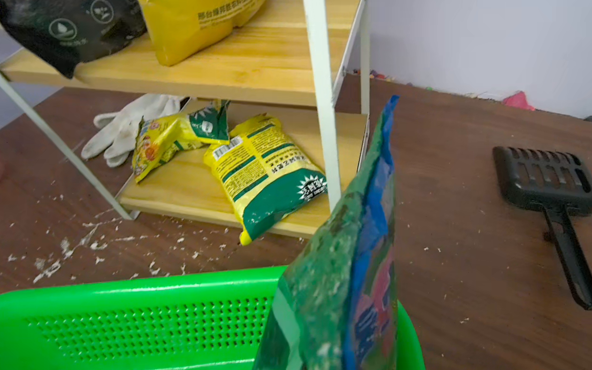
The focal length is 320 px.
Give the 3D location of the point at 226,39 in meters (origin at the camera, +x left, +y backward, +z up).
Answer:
(0.057, -0.278, 0.116)

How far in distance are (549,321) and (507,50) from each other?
37.3 centimetres

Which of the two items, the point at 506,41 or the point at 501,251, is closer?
the point at 501,251

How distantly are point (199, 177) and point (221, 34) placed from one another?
0.203 meters

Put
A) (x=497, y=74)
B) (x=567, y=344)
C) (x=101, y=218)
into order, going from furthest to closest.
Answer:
(x=497, y=74) > (x=101, y=218) > (x=567, y=344)

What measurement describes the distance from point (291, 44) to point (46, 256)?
39.4 centimetres

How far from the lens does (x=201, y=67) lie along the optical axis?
0.254m

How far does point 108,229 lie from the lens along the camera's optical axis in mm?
441

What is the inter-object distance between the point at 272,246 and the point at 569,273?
306mm

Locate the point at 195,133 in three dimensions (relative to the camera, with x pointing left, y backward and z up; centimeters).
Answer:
(12.4, -41.7, 6.1)

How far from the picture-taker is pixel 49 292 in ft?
0.917

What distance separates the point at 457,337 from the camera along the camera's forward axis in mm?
299

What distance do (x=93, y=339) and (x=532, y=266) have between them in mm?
435

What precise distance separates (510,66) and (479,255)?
12.42 inches

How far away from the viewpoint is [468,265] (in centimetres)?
33.9

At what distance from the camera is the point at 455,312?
312mm

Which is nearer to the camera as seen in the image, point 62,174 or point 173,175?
point 173,175

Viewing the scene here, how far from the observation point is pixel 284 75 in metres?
0.233

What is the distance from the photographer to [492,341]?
0.957 ft

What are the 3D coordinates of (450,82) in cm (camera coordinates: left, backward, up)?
(-27.6, -54.2, 17.0)

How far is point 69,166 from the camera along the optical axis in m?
0.526

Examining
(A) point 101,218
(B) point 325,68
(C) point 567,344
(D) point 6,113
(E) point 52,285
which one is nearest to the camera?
(B) point 325,68

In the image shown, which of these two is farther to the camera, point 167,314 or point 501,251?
point 501,251
